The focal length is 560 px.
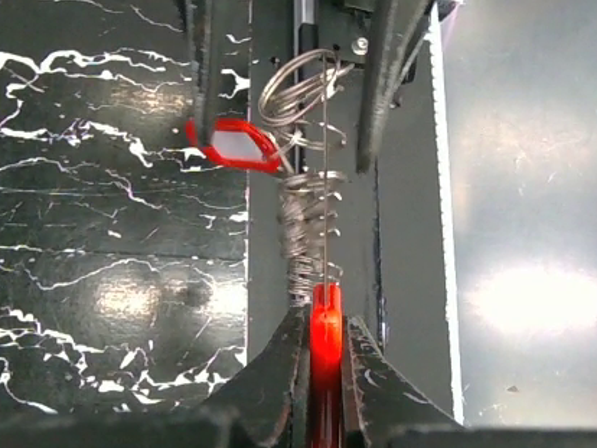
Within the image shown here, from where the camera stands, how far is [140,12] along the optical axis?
428mm

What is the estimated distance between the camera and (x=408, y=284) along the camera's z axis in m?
0.437

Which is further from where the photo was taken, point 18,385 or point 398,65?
point 18,385

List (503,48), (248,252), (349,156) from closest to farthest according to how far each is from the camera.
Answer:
(248,252) → (349,156) → (503,48)

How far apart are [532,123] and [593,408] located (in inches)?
10.37

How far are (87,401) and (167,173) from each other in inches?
6.30

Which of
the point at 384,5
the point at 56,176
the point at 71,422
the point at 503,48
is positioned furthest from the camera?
the point at 503,48

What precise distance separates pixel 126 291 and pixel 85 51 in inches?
6.76

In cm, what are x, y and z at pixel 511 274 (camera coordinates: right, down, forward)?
(18.3, 4.3, 47.0)

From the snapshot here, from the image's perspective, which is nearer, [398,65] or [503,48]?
[398,65]

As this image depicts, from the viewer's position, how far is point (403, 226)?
17.58 inches

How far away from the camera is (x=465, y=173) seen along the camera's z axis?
47.9 cm

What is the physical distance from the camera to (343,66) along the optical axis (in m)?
0.464

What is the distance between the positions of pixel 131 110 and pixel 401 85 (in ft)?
0.720

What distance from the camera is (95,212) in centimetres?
38.4

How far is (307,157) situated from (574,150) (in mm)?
273

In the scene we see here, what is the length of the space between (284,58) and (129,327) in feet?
0.814

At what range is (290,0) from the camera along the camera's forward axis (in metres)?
0.481

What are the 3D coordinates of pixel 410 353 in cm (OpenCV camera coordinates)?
(8.6, 10.0, 42.3)

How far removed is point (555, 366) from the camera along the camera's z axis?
46.2 centimetres

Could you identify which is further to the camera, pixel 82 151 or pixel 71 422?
pixel 82 151

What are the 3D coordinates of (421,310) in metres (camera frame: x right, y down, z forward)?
(0.097, 0.068, 0.434)

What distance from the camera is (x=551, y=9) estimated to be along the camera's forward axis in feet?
1.828
